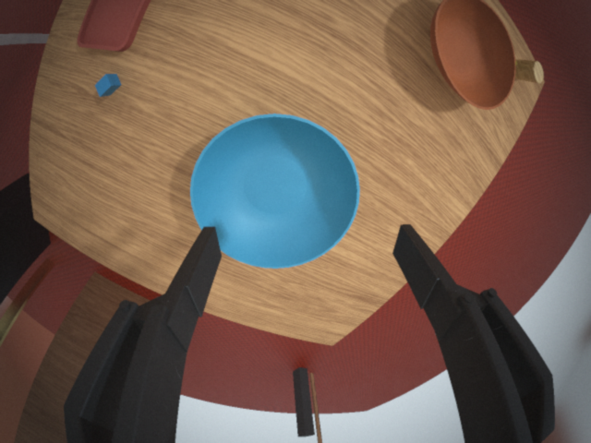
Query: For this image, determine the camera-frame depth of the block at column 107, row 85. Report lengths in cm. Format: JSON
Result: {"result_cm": 16.9}
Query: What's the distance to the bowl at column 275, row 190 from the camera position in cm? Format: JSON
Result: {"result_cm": 27.9}
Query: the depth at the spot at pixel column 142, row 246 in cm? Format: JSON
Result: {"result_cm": 31.3}
